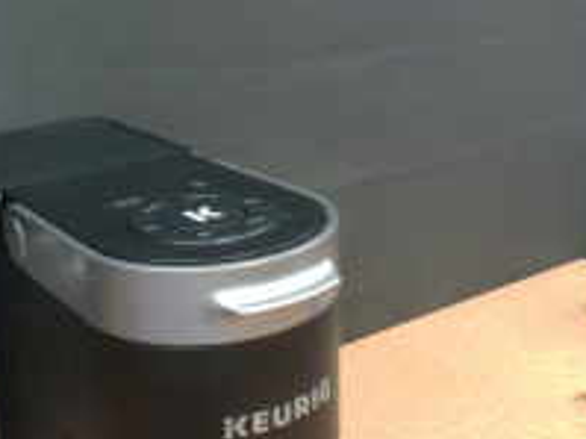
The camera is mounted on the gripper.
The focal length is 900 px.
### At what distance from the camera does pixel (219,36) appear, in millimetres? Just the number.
712

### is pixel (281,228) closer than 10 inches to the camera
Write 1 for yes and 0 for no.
0

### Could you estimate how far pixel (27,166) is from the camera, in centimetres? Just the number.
48.6

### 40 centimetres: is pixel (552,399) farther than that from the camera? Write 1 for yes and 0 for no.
1

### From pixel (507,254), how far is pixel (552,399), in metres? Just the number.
0.245

